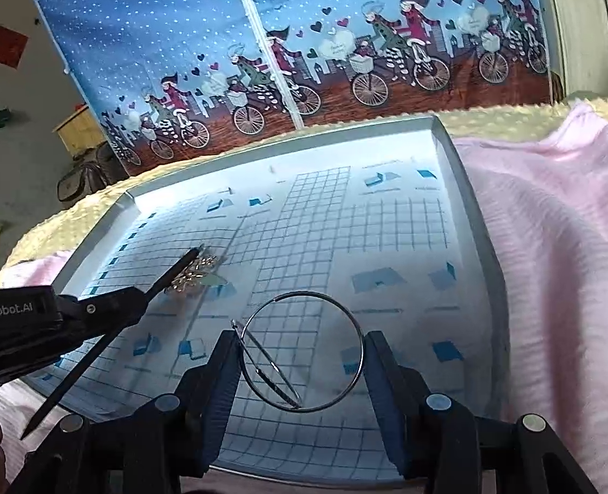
**How far away from the viewer does the spot at pixel (175,402) sit in millimetres? Digits only.**
69

**Identify the one closer to the camera: the spot at pixel (267,167) or the spot at pixel (567,130).**
spot at pixel (567,130)

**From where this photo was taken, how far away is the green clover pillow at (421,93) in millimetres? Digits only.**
Not found

